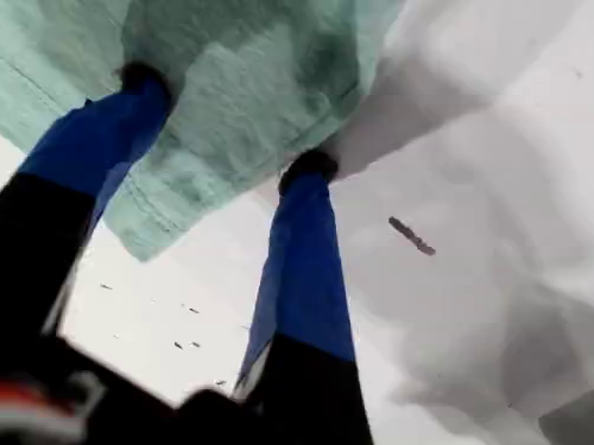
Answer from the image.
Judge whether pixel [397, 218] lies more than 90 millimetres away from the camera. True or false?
true
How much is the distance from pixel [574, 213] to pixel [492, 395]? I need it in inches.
3.6 inches
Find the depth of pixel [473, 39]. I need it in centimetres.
11.6 centimetres
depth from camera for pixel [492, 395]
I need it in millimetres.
207 millimetres
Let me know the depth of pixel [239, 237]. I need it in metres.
0.176 metres
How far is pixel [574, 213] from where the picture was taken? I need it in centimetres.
14.1 centimetres
